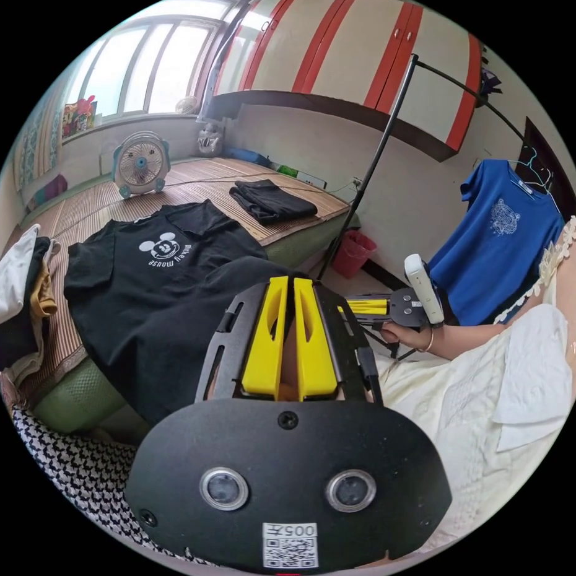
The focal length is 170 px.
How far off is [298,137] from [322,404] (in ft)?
6.361

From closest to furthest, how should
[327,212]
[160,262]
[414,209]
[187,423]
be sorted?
[187,423] → [160,262] → [327,212] → [414,209]

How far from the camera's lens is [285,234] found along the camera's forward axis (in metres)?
0.647

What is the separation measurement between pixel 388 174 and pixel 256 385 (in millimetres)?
1624

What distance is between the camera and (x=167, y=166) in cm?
62.9

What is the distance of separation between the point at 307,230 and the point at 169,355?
69.2 centimetres

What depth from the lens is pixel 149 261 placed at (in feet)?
1.279

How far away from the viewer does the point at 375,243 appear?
4.738 ft

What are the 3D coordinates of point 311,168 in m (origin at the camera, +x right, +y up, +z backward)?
(0.222, 1.136, -1.412)

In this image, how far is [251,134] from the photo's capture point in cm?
147.4

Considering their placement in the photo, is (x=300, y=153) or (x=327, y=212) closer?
(x=327, y=212)

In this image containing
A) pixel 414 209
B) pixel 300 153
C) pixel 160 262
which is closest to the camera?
pixel 160 262

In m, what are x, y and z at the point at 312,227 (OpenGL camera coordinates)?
(0.114, 0.281, -0.776)

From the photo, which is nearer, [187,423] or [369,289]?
[187,423]

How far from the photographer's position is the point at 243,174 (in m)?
1.089

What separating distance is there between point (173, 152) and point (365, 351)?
219.3 cm

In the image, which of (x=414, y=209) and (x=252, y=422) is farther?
(x=414, y=209)

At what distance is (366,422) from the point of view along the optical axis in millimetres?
44

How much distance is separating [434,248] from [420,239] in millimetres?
157

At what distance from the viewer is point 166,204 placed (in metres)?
0.602

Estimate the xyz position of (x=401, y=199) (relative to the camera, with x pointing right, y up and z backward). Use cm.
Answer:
(92.8, 72.7, -112.9)

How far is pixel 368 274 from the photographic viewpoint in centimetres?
164.3

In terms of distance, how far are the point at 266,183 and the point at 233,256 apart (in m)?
0.610
